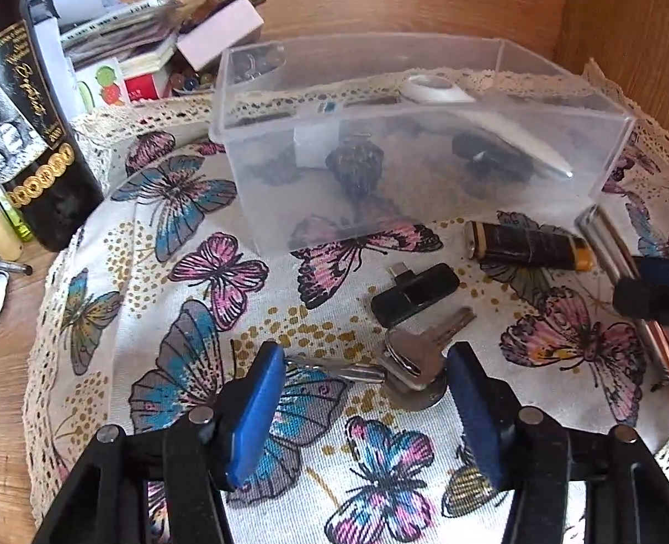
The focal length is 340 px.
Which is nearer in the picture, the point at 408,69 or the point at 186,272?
the point at 186,272

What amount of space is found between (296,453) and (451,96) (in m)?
0.247

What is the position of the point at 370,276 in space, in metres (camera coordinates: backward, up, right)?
(-0.160, -0.002, 0.017)

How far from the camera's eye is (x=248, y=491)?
102mm

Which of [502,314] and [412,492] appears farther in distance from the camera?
[502,314]

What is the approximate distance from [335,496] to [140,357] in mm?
103

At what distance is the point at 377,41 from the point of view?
8.95 inches

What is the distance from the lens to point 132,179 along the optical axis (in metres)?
0.205

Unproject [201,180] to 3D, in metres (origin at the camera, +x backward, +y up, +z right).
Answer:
(-0.206, 0.059, -0.089)

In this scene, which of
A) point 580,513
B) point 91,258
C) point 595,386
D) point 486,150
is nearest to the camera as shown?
point 580,513

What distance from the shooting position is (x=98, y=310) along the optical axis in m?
0.152

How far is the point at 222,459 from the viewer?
0.220ft

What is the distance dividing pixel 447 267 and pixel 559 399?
3.28 inches

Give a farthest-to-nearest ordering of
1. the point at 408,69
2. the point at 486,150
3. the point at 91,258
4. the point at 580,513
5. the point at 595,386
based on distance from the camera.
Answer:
1. the point at 408,69
2. the point at 91,258
3. the point at 486,150
4. the point at 595,386
5. the point at 580,513

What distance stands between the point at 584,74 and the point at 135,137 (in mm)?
530

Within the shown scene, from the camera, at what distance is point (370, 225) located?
0.564ft

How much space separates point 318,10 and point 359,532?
414 millimetres

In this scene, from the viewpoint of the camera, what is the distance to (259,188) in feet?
0.446

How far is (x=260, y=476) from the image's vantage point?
107 mm

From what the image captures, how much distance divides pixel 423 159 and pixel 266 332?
0.105 m

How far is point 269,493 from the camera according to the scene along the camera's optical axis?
0.102 meters

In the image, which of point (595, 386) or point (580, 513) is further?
point (595, 386)

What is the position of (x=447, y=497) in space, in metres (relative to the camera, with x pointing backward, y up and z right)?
(-0.098, -0.083, 0.039)
